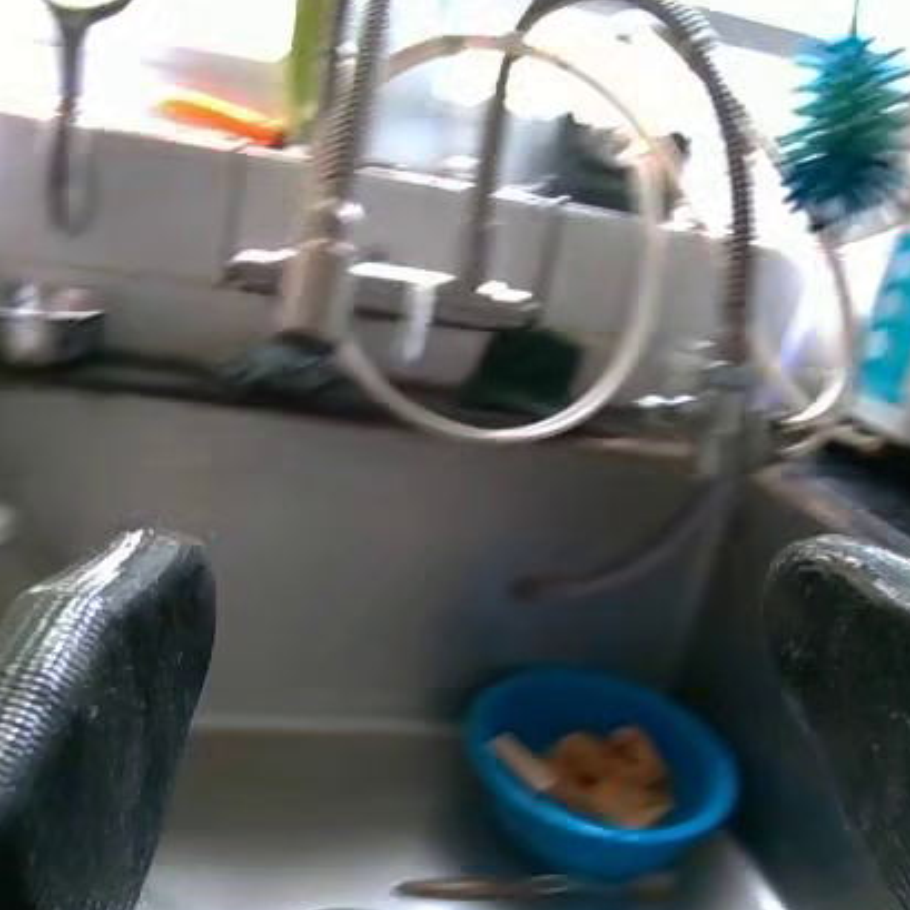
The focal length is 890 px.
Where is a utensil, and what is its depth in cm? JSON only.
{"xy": [81, 7], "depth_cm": 47.9}
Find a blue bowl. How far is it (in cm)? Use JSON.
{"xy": [546, 704], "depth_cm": 60.9}
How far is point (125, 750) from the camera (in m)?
0.074
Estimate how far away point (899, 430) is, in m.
0.543
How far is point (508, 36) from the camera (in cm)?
48.2
